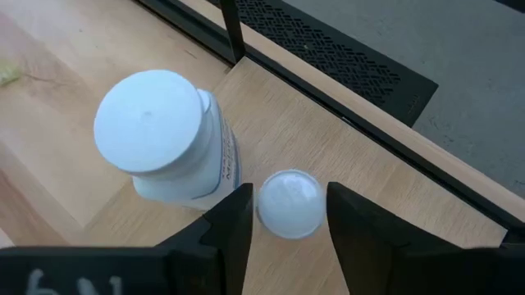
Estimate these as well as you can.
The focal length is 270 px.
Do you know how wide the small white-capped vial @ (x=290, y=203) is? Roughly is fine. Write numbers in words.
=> One inch.
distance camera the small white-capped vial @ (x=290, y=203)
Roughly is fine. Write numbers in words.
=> Four inches.
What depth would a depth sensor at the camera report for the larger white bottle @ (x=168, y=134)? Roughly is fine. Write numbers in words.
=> Four inches.
